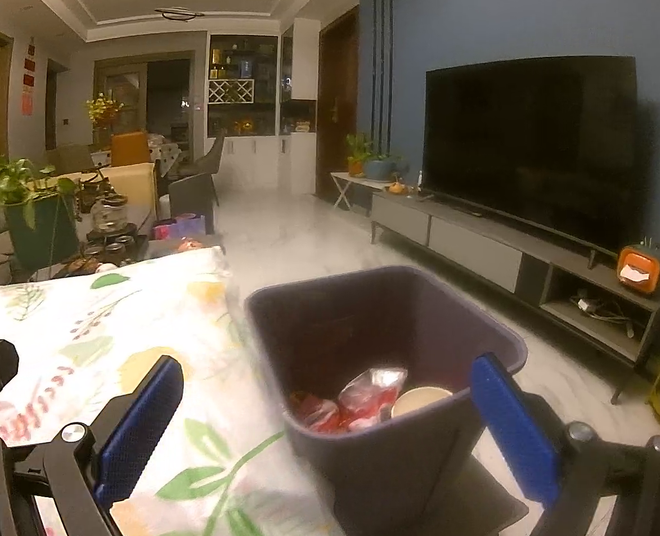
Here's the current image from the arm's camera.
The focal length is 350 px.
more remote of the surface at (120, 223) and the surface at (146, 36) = The surface at (146, 36)
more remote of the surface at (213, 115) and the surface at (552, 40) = The surface at (213, 115)
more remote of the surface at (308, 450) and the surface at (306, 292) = The surface at (306, 292)
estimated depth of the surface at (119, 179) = 175.6 cm
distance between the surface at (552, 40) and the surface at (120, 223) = 202.6 cm
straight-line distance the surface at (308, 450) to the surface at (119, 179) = 209.5 cm
